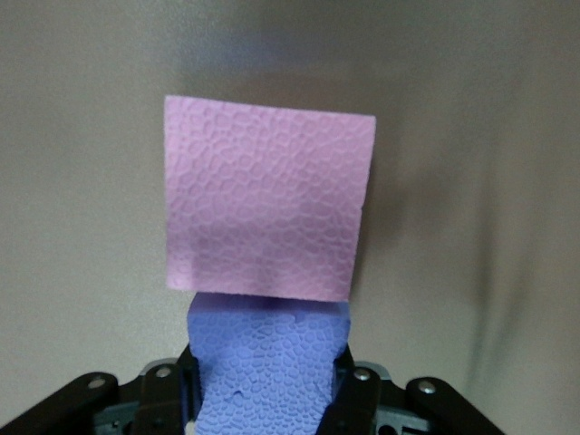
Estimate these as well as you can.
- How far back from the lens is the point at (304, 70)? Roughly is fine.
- 151 millimetres
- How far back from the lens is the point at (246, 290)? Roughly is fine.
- 112 millimetres
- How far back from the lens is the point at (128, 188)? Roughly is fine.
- 163 millimetres
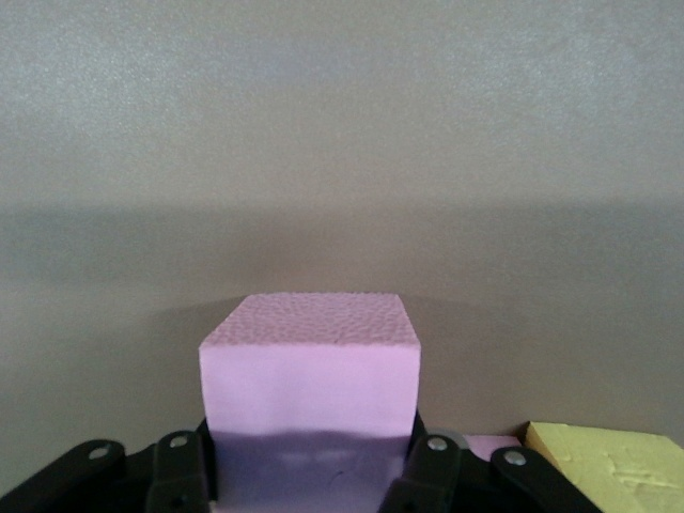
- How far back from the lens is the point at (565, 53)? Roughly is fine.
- 143 millimetres
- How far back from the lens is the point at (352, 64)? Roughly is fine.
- 145 millimetres
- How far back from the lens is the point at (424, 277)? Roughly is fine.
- 164 millimetres
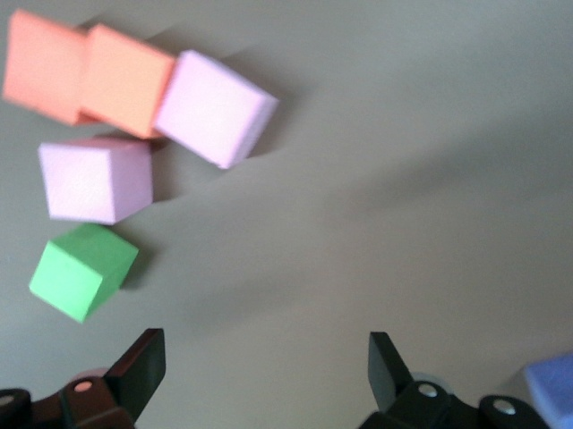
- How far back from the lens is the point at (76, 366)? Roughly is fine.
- 424 millimetres
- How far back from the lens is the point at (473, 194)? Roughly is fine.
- 303 millimetres
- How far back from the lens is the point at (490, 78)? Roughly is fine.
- 274 millimetres
